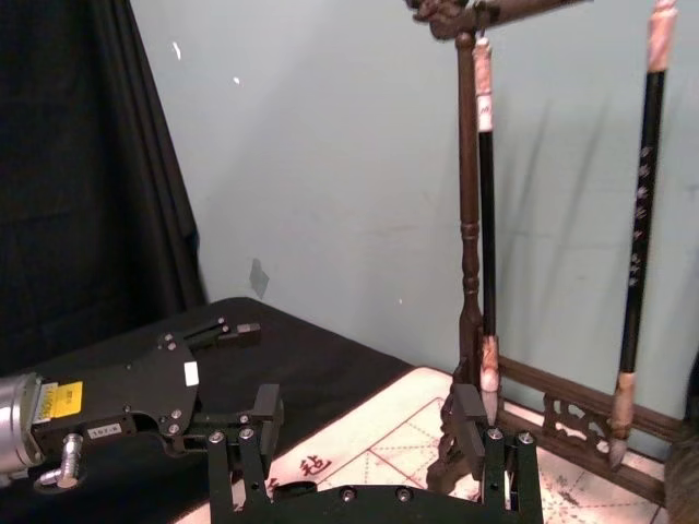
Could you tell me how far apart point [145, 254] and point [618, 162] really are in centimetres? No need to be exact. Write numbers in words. Eighty-one centimetres
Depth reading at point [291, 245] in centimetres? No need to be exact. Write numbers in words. Sixty-five centimetres
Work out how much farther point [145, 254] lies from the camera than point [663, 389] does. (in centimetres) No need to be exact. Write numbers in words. Fifty-three centimetres
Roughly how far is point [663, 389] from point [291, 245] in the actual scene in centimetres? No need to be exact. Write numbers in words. Forty-seven centimetres
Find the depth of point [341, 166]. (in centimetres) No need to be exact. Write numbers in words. Fifty-two centimetres
